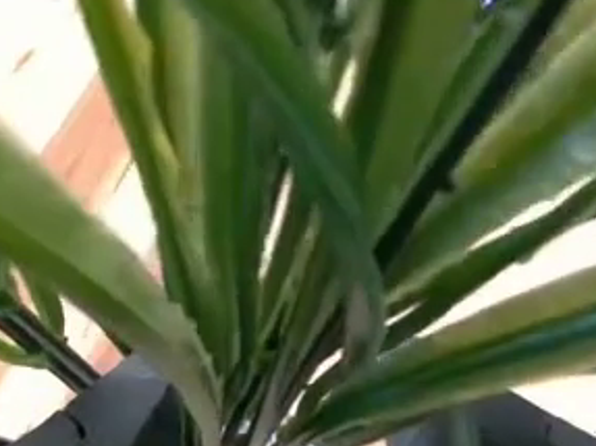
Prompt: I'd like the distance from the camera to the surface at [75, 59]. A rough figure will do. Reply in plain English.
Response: The range from the camera to the surface at [75, 59] is 34 centimeters.

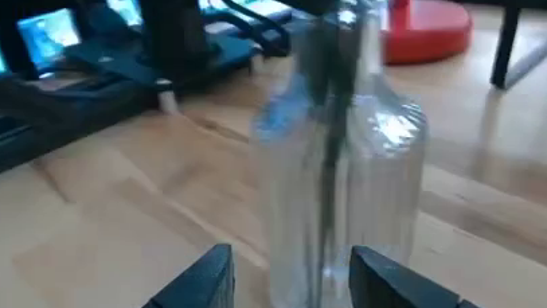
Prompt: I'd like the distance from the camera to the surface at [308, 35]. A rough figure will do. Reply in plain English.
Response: The range from the camera to the surface at [308, 35] is 12 centimeters.

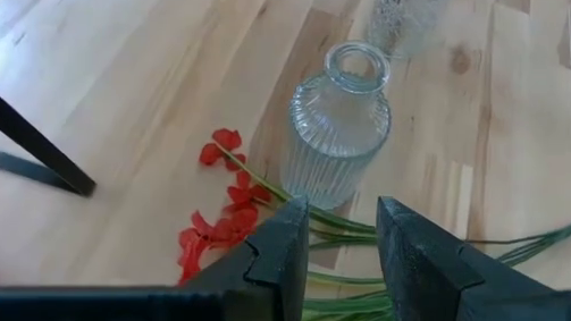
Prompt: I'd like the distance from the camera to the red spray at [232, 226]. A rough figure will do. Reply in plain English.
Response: The range from the camera to the red spray at [232, 226] is 25 centimeters.

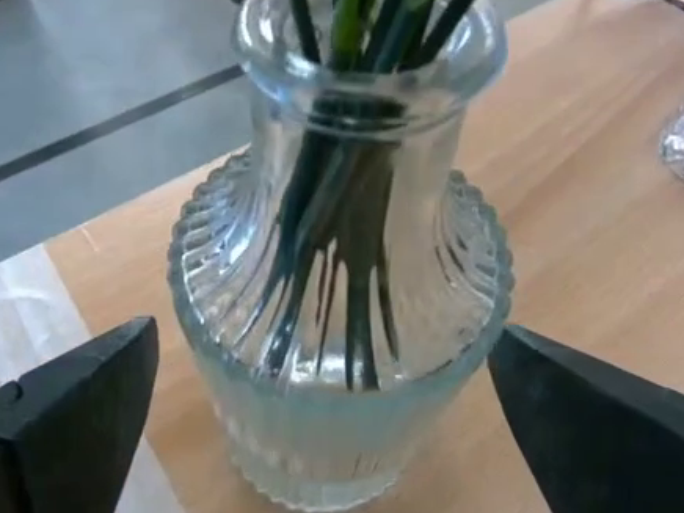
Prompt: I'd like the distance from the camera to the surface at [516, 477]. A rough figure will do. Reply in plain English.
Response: The range from the camera to the surface at [516, 477] is 16 centimeters.

